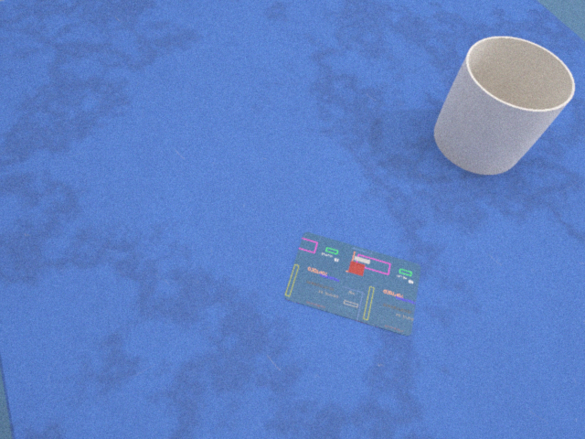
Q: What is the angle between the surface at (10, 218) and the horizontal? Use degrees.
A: 0
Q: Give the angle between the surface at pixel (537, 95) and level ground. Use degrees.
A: 89
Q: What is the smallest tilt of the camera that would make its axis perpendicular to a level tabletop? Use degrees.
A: 32
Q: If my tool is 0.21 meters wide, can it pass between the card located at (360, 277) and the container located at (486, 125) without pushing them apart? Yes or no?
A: No
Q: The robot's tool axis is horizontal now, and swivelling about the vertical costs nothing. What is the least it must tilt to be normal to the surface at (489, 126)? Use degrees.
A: 1
